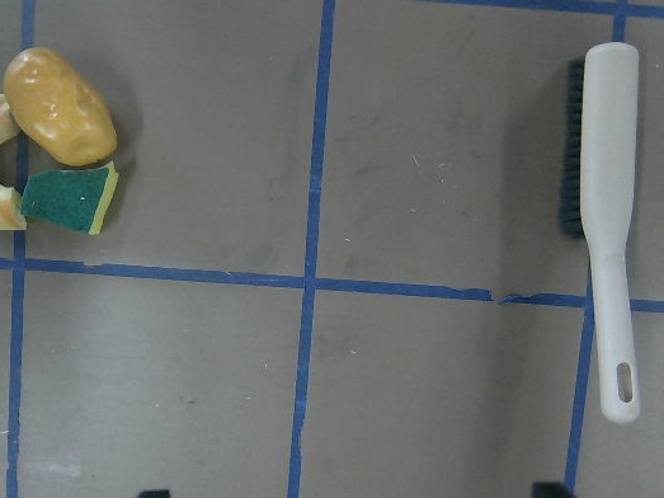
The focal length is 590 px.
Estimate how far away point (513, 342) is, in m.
0.494
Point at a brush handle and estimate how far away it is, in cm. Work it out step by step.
Position in the image: (612, 62)
Edge pixels: (609, 43), (610, 418)
Size in the image = sqrt((610 - 609)^2 + (418 - 43)^2) = 375 px
Physical size ≈ 26.5 cm
Distance from the camera = focal length * physical size / size in the image = 590 * 26.5 / 375 = 41.7 cm
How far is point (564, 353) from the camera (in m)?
0.494
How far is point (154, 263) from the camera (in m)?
0.491
